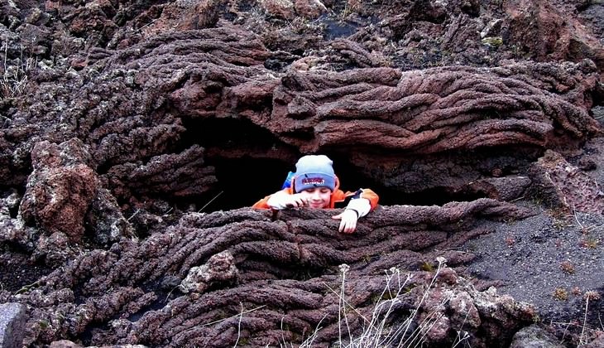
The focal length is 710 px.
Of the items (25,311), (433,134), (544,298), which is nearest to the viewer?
(25,311)

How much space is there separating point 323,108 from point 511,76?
1.56 metres

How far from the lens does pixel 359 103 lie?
4.97 metres

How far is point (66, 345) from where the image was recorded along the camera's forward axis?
3080mm

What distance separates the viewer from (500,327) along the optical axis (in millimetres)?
3312

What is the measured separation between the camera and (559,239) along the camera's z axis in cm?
416

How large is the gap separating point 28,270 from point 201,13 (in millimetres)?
3348

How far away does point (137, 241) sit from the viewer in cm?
411

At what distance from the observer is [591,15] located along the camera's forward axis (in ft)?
22.7

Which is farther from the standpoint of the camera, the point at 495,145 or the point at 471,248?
the point at 495,145

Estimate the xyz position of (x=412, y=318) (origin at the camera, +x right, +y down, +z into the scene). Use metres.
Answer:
(0.51, 0.66, 3.24)

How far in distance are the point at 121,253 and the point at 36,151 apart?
995 millimetres

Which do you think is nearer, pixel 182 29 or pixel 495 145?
pixel 495 145

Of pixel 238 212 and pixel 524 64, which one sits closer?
pixel 238 212

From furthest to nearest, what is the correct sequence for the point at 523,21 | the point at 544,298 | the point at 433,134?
the point at 523,21 → the point at 433,134 → the point at 544,298

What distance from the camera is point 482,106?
506 centimetres

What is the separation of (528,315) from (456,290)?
35 centimetres

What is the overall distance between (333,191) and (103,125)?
5.56 ft

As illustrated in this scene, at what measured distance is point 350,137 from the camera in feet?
16.4

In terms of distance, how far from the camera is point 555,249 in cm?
406

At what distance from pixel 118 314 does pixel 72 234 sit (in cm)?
83

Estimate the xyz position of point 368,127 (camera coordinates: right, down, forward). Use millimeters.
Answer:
(470, -330, 4984)

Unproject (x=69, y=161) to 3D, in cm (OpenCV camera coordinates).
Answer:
(-143, -8, 434)
